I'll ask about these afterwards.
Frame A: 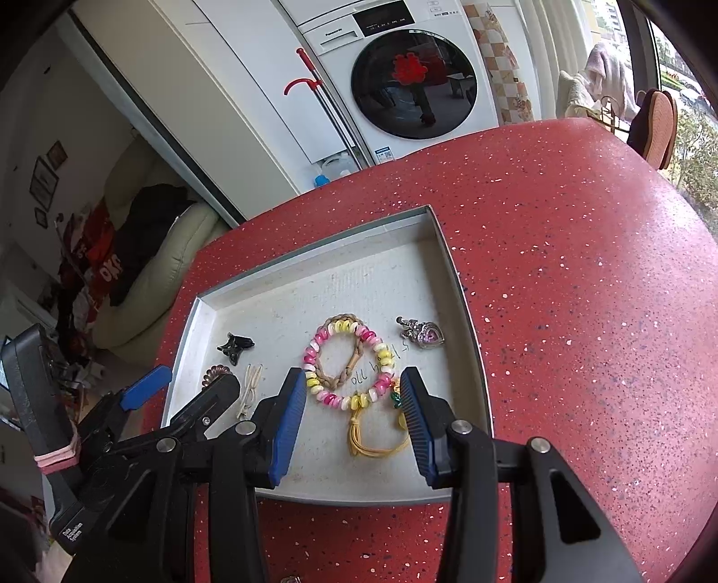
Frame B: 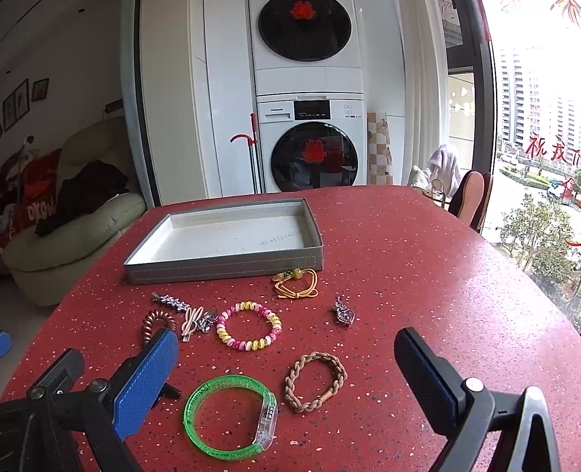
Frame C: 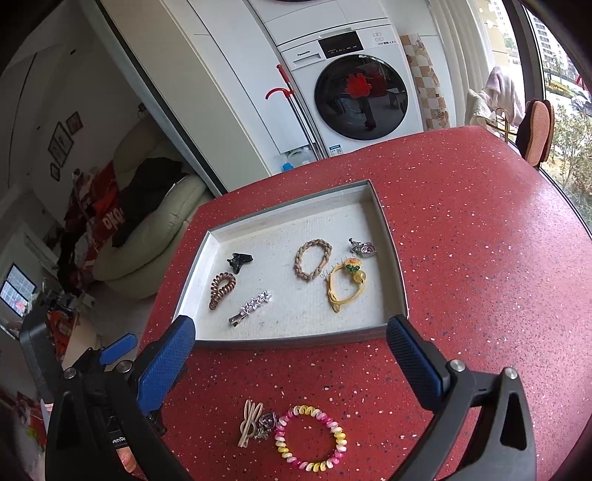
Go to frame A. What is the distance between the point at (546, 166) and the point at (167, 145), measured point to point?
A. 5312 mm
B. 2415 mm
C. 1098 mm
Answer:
C. 1098 mm
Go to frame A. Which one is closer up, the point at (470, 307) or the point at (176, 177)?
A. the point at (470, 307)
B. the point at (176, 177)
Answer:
A. the point at (470, 307)
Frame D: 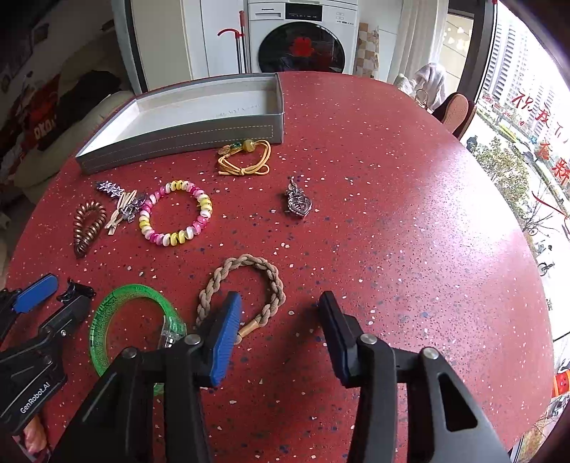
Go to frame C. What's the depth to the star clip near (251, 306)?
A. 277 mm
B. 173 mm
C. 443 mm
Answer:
A. 277 mm
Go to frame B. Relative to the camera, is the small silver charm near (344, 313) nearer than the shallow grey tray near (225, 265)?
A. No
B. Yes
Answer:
B. Yes
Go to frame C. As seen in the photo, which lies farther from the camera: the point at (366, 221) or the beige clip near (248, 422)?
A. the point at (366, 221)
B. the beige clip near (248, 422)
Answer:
A. the point at (366, 221)
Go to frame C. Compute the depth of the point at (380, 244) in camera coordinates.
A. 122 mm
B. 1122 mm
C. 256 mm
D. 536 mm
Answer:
C. 256 mm
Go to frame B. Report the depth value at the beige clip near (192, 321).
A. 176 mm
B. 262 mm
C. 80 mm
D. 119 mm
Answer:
B. 262 mm
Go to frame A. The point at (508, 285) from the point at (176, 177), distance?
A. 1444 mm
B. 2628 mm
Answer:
A. 1444 mm
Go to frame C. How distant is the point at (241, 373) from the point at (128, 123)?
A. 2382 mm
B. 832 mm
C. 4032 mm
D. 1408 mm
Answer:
A. 2382 mm
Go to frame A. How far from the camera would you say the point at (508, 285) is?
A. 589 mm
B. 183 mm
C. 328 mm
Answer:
B. 183 mm
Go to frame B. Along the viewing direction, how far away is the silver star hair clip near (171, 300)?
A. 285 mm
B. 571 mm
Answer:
A. 285 mm
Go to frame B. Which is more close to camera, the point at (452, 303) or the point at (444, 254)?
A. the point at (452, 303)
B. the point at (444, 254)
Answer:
A. the point at (452, 303)
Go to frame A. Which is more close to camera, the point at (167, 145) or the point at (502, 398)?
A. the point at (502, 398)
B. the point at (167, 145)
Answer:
A. the point at (502, 398)
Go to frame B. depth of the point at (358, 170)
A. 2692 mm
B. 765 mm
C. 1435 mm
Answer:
C. 1435 mm
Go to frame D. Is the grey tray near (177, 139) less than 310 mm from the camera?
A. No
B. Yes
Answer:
B. Yes
